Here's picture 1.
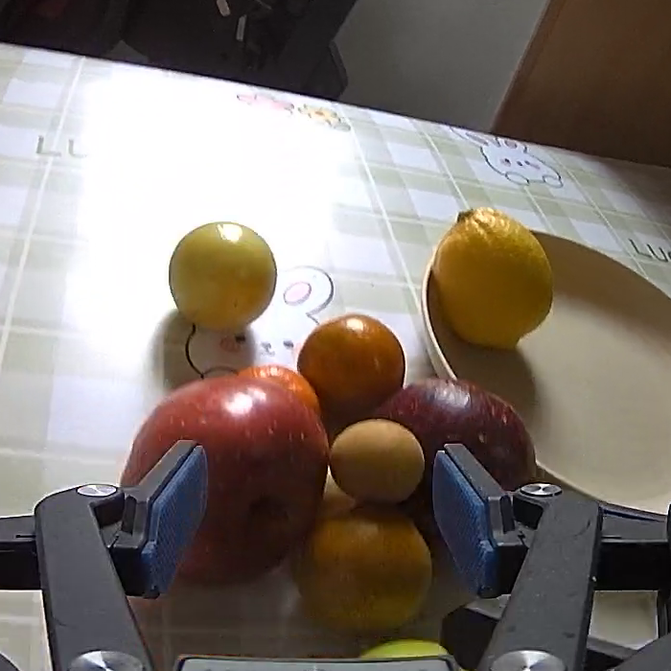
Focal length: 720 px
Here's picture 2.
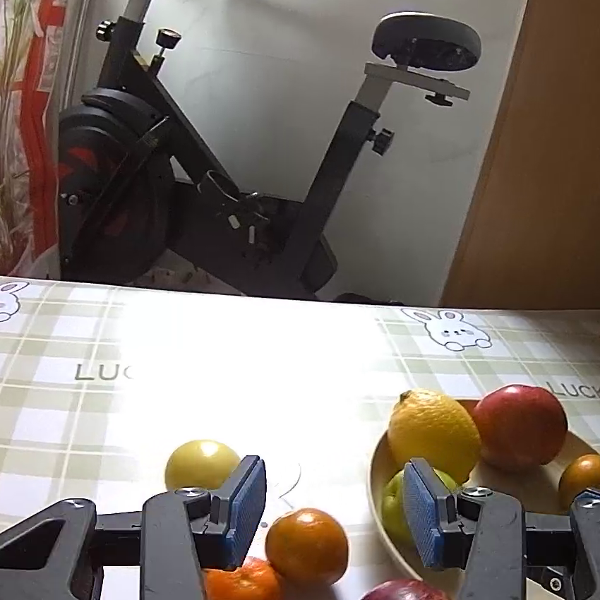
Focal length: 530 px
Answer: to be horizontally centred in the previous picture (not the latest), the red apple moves right.
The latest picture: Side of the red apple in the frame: right.
